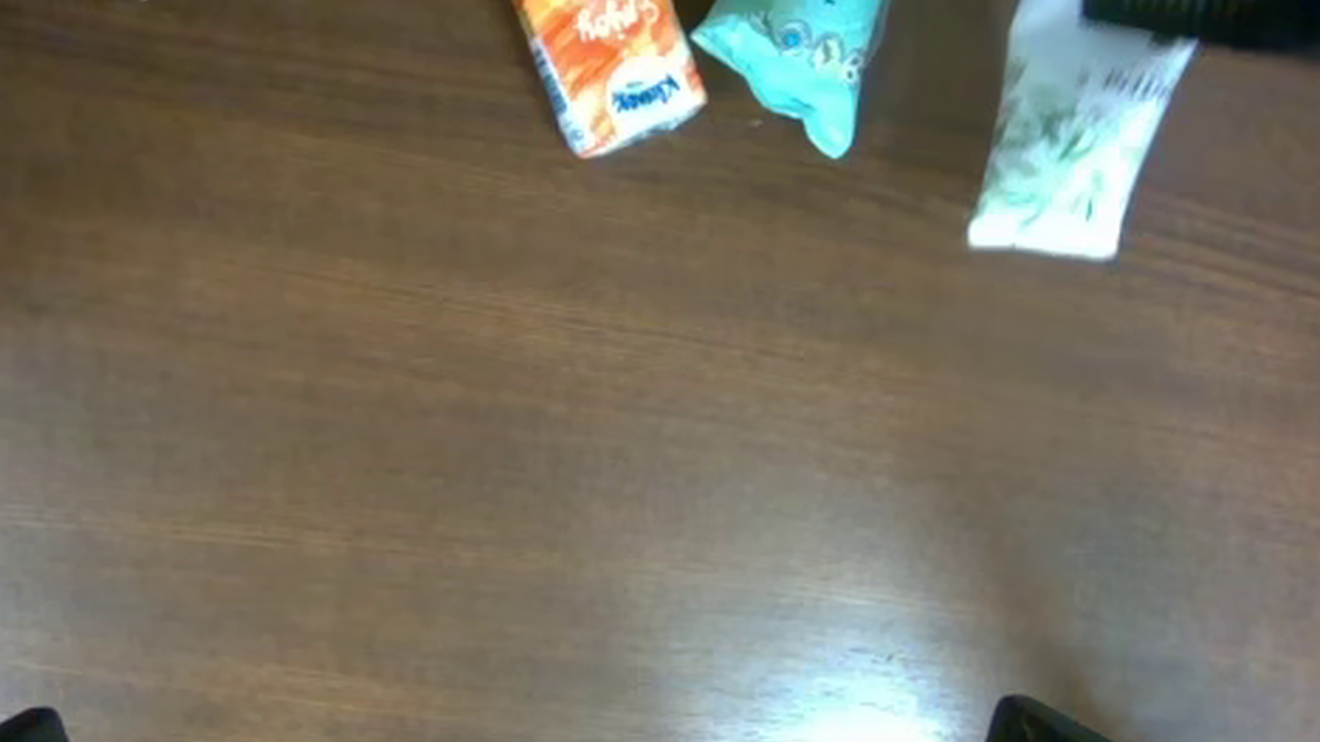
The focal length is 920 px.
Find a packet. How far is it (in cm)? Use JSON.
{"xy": [593, 1], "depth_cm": 34.0}
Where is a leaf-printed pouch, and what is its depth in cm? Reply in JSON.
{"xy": [1092, 74], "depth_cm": 33.8}
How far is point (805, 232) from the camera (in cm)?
39.4
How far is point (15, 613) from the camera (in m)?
0.363
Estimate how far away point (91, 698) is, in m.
0.372
